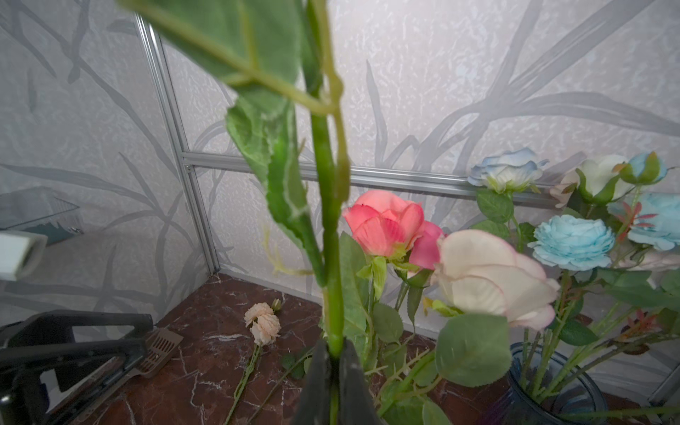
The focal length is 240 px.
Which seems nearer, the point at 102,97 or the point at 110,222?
the point at 102,97

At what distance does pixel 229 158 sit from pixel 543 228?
0.682 meters

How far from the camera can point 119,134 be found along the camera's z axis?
59.6 cm

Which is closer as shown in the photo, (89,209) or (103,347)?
(103,347)

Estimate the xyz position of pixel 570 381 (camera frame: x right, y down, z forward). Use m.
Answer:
(0.316, 0.206, 0.315)

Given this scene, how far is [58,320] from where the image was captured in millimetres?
212

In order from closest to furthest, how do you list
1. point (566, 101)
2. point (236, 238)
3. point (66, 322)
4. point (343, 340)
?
point (343, 340) → point (66, 322) → point (566, 101) → point (236, 238)

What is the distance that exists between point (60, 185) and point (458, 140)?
0.833 metres

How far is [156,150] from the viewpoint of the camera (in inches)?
26.66

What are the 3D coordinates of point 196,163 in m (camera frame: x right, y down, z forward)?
(-0.395, -0.139, 0.706)

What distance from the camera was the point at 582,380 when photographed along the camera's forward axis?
1.013ft

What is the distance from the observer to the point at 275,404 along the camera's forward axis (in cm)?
49.3

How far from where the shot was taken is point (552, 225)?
0.956ft

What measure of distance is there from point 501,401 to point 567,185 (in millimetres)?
315

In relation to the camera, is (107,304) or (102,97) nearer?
(102,97)

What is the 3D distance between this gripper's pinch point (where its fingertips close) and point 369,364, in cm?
14.9

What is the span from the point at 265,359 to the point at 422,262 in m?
0.519

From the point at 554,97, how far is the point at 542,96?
0.017 meters

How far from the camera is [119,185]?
0.611 m

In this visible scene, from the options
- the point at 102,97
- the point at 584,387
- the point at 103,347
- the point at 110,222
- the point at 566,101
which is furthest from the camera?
the point at 110,222

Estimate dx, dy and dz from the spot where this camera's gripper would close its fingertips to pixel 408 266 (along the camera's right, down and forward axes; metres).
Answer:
(0.070, -0.007, 0.120)

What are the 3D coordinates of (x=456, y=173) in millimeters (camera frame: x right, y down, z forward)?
(256, -78, 486)

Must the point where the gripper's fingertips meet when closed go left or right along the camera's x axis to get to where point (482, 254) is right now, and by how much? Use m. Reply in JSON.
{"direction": "right", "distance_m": 0.098}

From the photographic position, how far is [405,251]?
0.212m

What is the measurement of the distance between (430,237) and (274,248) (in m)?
0.614

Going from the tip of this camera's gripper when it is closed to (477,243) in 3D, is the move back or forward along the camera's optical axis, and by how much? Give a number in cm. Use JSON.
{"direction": "forward", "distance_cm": 6.3}

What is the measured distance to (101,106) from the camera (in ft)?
1.825
